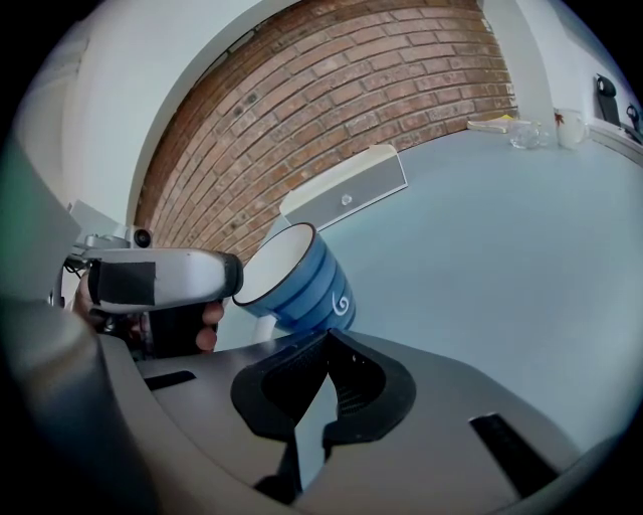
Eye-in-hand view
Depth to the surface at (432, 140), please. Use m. I'd estimate 0.40 m.
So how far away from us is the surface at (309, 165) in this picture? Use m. Close to 0.52 m.
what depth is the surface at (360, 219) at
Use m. About 0.26 m from the camera.
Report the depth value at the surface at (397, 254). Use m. Maybe 0.17 m.
